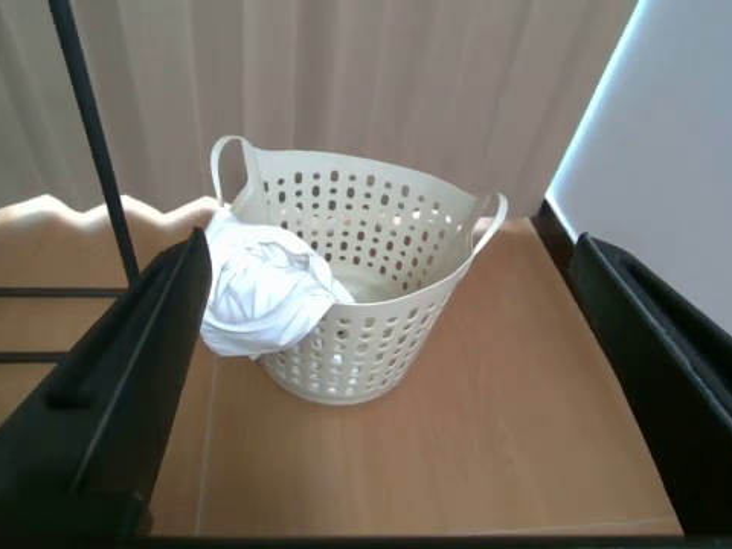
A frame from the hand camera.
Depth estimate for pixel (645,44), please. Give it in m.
About 0.956 m from the camera.
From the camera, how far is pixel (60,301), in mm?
I'd estimate 973 mm.
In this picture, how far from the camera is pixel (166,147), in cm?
Depth: 109.1 cm.
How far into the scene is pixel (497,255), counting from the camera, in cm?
About 125.2 cm from the camera.
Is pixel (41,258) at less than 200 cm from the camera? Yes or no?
Yes
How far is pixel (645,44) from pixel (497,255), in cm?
roughly 53.9 cm
